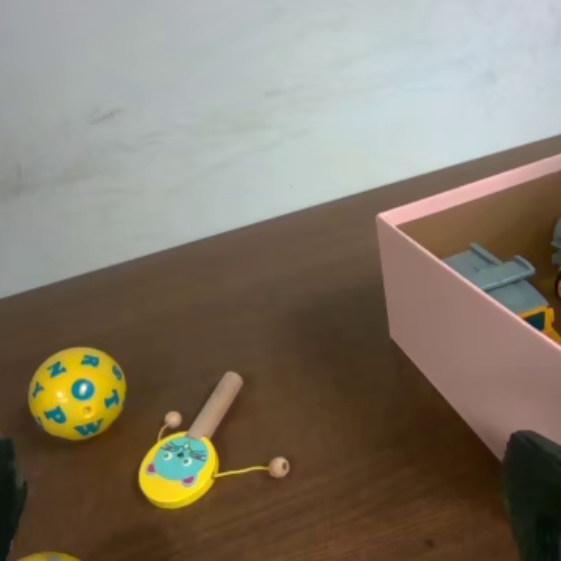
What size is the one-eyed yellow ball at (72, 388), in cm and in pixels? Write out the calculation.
Real span ≈ 6.1 cm
Opposite edges: (45, 361), (109, 425)
Apparent span = √((109 - 45)² + (425 - 361)²) = 91 px
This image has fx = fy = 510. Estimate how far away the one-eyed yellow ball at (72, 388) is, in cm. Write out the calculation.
Depth = focal length × real span / apparent span = 510 × 6.1 / 91 = 34.2 cm
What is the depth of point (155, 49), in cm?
52.4
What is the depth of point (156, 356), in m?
0.43
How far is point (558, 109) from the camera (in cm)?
64.8
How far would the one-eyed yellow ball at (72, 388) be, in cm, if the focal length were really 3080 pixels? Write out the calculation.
Depth = focal length × real span / apparent span = 3080 × 6.1 / 91 = 206.5 cm
